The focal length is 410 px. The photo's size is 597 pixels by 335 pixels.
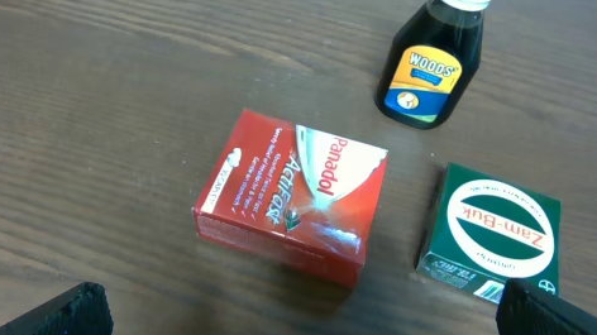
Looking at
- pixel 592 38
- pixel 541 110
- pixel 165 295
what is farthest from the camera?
pixel 592 38

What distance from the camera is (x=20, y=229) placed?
215 millimetres

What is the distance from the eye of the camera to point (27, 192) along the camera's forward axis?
22.7 cm

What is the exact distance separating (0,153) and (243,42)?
0.179m

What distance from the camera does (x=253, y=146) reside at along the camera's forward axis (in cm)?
22.2

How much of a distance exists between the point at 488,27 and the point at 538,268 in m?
0.242

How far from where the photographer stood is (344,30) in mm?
339

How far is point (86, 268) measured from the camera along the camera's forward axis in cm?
20.7

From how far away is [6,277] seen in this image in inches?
7.89

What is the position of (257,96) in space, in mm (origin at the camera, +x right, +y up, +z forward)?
(-29, 50, 286)

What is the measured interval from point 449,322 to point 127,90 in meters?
0.244

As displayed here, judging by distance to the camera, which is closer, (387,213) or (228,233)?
(228,233)

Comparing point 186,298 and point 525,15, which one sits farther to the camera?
point 525,15

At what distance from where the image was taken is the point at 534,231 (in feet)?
0.703

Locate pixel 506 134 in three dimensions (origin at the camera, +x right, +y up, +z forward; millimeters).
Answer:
(146, 23, 288)

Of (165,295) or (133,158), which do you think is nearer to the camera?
(165,295)

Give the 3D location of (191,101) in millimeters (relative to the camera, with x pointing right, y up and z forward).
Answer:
(-73, 45, 277)

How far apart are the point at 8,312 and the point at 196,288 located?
87 millimetres

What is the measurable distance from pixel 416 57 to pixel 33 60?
0.861 feet

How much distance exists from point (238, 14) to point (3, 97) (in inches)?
7.13

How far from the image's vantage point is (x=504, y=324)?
0.083 m

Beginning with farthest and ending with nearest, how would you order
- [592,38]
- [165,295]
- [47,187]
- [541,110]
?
[592,38] > [541,110] > [47,187] > [165,295]

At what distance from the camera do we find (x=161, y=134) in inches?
10.20
